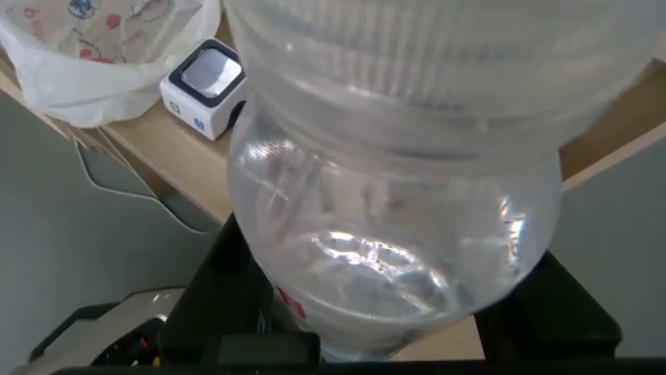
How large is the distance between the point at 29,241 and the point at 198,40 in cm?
101.1

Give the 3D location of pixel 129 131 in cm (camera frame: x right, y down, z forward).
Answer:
(-28.8, -7.8, 47.9)

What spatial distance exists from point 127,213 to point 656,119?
1.30m

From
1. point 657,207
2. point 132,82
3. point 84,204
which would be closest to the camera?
point 132,82

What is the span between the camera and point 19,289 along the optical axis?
1007 mm

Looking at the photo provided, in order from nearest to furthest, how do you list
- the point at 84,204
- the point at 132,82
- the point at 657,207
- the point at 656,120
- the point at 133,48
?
the point at 656,120, the point at 132,82, the point at 133,48, the point at 84,204, the point at 657,207

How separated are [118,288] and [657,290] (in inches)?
73.35

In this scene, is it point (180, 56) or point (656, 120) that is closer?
point (656, 120)

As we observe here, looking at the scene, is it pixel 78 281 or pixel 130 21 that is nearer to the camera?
pixel 130 21

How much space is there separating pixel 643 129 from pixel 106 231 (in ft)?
4.34

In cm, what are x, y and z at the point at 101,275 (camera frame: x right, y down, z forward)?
(-71.7, 27.5, 104.4)

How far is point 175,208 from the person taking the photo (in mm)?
1165

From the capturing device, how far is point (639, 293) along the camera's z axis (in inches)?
48.24

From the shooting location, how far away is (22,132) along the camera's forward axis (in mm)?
1210

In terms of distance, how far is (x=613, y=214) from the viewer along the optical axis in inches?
53.22

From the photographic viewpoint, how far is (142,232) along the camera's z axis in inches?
43.74

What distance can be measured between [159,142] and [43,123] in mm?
1123

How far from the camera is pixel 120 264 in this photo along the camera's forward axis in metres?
1.06

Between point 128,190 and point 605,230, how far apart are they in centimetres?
178.9

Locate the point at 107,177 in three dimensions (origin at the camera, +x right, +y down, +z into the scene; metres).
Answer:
(-0.789, -0.033, 1.182)

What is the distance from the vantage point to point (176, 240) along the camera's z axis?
1112 mm

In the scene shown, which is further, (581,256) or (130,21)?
(581,256)

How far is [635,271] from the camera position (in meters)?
1.26
